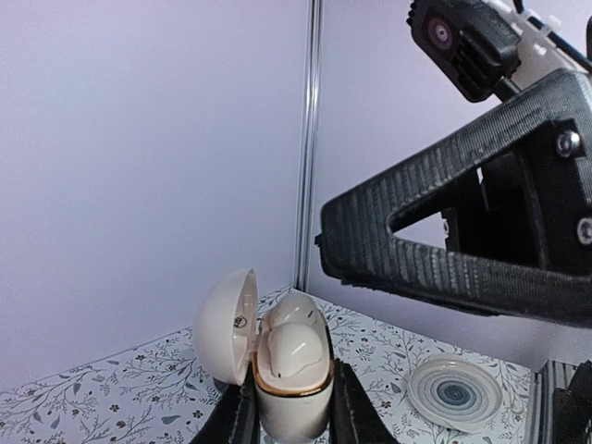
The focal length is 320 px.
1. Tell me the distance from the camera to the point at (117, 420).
14.7 inches
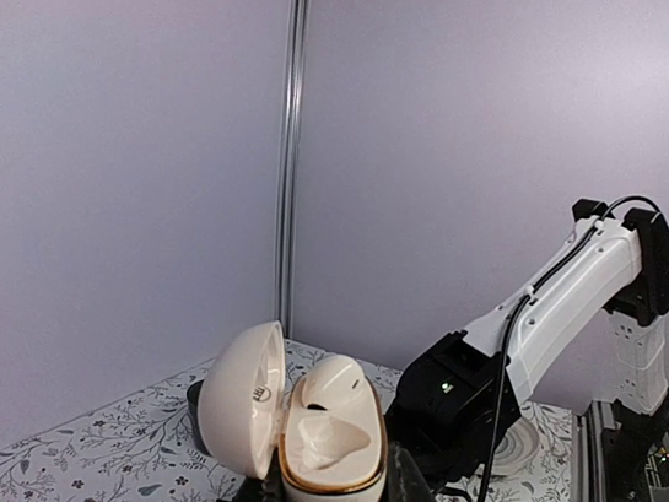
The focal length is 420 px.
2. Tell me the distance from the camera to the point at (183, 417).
23.9 inches
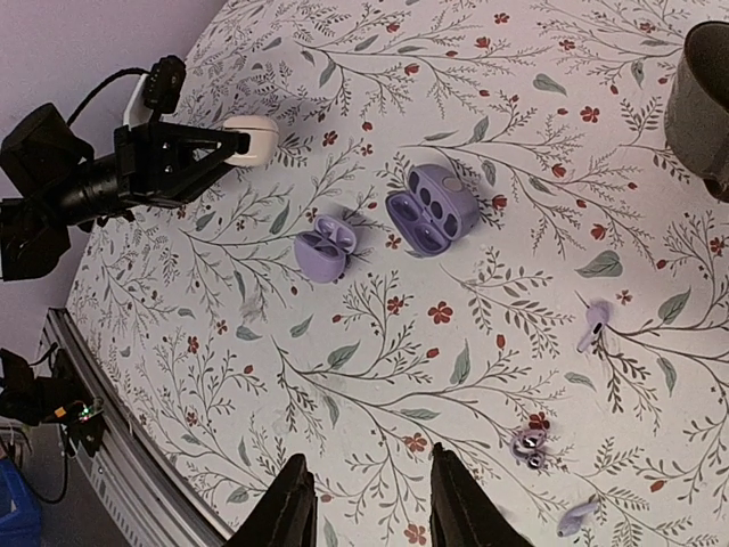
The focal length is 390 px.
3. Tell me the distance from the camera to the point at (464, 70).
12.4 inches
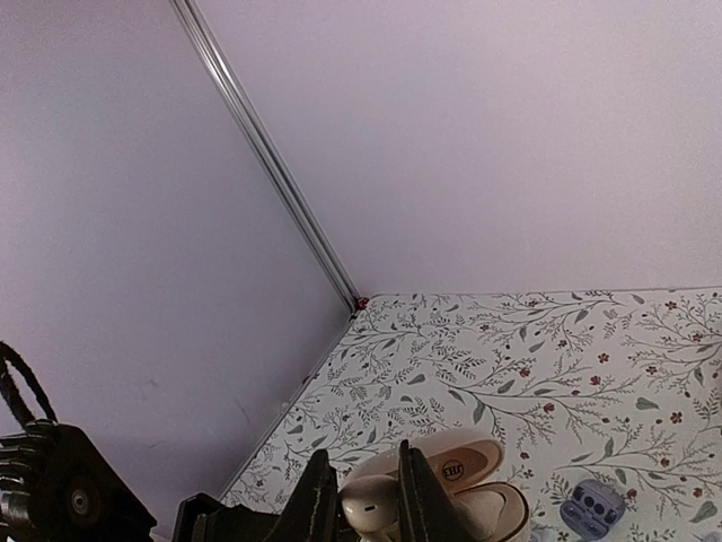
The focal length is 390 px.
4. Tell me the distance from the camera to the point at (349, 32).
19.7 inches
